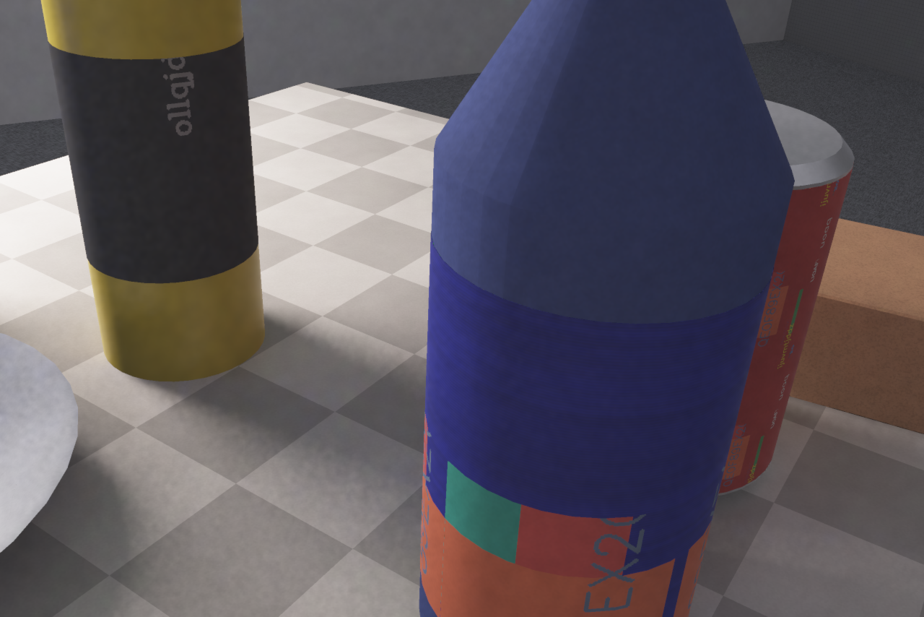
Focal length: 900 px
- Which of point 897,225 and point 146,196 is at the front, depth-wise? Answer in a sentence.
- Point 146,196 is closer.
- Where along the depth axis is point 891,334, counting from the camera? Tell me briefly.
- Approximately 12.1 in.
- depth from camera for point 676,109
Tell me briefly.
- Estimated at 5.9 in.
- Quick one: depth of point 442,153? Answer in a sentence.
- I'd estimate 6.7 in.
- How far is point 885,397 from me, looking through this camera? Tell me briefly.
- Maybe 12.5 in.
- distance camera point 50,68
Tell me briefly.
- 103.3 in.
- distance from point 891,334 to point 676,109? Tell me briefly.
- Just about 7.7 in.
